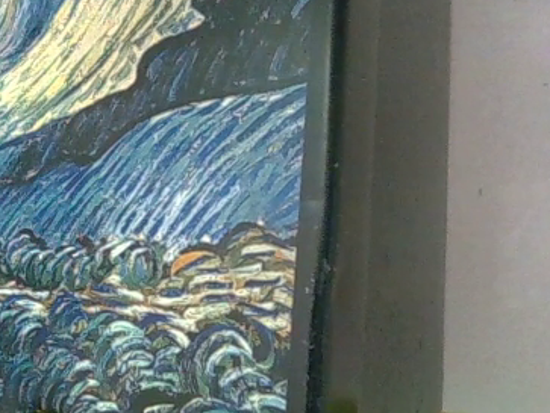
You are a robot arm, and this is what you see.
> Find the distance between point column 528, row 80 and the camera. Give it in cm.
15.0
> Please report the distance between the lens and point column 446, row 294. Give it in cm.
14.6
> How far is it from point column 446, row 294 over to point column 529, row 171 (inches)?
1.3
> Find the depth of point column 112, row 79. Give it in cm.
9.1
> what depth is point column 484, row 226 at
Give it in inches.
5.8
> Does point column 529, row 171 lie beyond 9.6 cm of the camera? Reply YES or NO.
YES
